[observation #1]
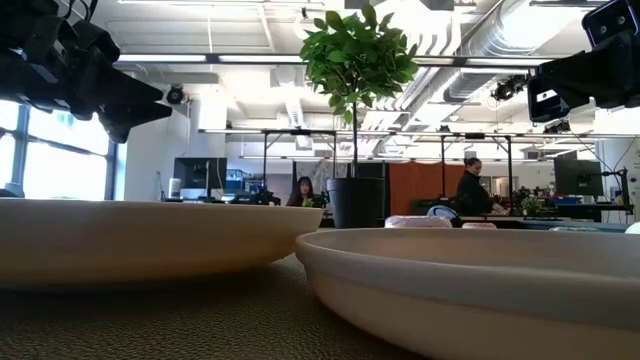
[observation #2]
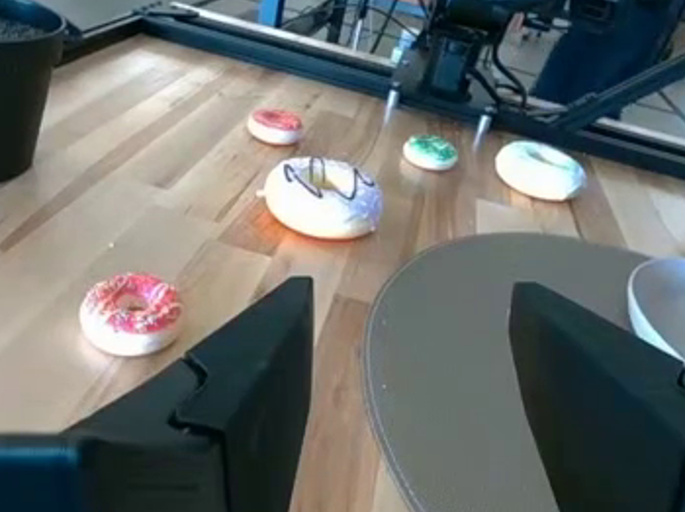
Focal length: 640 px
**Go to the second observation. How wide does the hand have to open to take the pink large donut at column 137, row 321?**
Looks like 5 centimetres.

